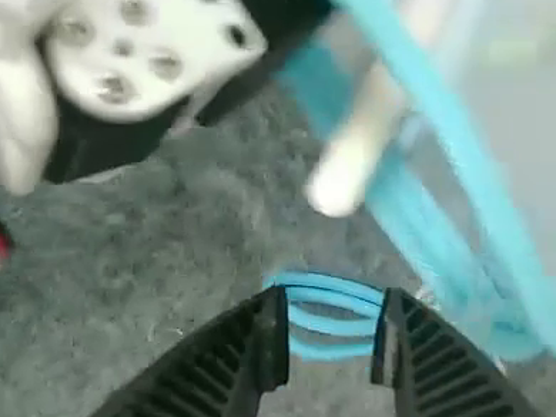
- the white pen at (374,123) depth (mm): 157
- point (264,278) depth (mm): 256
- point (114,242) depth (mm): 255
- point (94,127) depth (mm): 112
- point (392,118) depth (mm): 159
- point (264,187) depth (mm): 259
